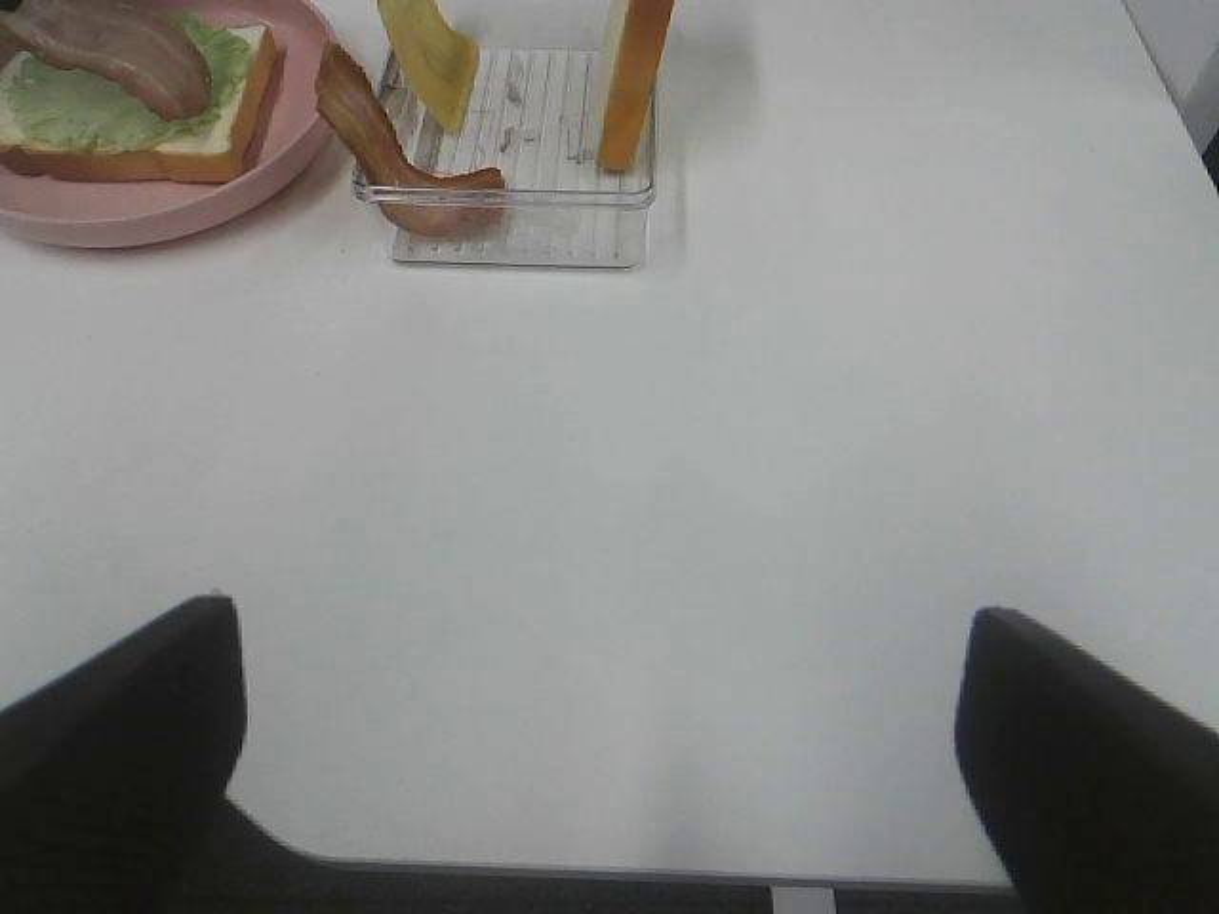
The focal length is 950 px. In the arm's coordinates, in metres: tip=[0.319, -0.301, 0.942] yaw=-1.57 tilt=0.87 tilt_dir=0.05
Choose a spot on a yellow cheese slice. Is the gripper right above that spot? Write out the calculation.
Yellow cheese slice: at (439, 58)
Spot straight below the gripper: (631, 841)
Gap right in the image ≈ -0.094 m
Gap up in the image ≈ 0.377 m
Image right, in the arm's axes = (cos(yaw), sin(yaw)) = (cos(-1.57), sin(-1.57)) = (0.001, -1.000)
Image up, in the arm's axes = (-sin(yaw), cos(yaw)) = (1.000, 0.001)
Move = gap right * image right + gap up * image up = -0.094 * (0.001, -1.000) + 0.377 * (1.000, 0.001) = (0.377, 0.094) m
New position = tip + move = (0.319, -0.301) + (0.377, 0.094) = (0.696, -0.207) m
Distance to move = sqrt(0.377^2 + 0.094^2) = 0.389 m
Lined up (within 0.02 m)? 0.389 >= 0.02, so no
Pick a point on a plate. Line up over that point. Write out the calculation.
Plate: at (73, 214)
Spot straight below the gripper: (631, 841)
Gap right in the image ≈ -0.264 m
Gap up in the image ≈ 0.283 m
Image right, in the arm's axes = (cos(yaw), sin(yaw)) = (cos(-1.57), sin(-1.57)) = (0.001, -1.000)
Image up, in the arm's axes = (-sin(yaw), cos(yaw)) = (1.000, 0.001)
Move = gap right * image right + gap up * image up = -0.264 * (0.001, -1.000) + 0.283 * (1.000, 0.001) = (0.283, 0.264) m
New position = tip + move = (0.319, -0.301) + (0.283, 0.264) = (0.602, -0.037) m
Distance to move = sqrt(0.283^2 + 0.264^2) = 0.387 m
Lined up to begin with (within 0.02 m)? 0.387 >= 0.02, so no
